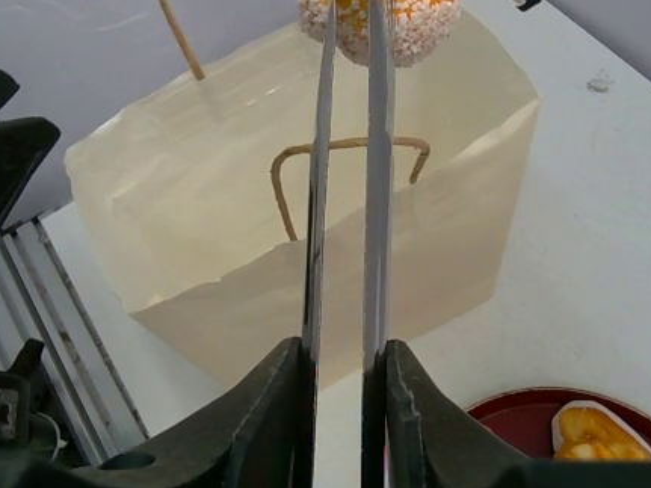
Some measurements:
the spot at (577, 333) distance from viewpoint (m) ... 0.57
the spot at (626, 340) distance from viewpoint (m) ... 0.56
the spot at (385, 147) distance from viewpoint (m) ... 0.15
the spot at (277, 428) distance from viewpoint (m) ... 0.11
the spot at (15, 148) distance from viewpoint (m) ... 0.31
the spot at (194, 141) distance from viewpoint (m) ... 0.43
